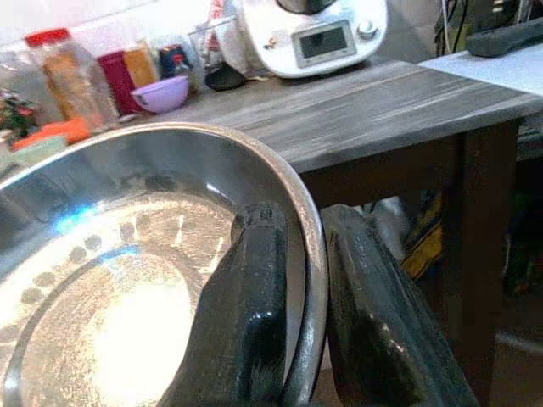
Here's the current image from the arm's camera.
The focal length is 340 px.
The range from the camera to point (98, 195) is 181 millimeters.
Point (484, 106) has a depth from the camera of 366 millimeters.
Point (98, 195) lies at a distance from point (484, 106) of about 380 millimeters.
The segment joining point (113, 37) and point (165, 98) has a length of 312 millimeters.
Measured in 3D, the distance from point (5, 104) to point (484, 122) is 1004 millimeters.
In camera coordinates, point (113, 37) has a depth of 933 millimeters.
The range from the camera to point (345, 181) is 397 millimeters.
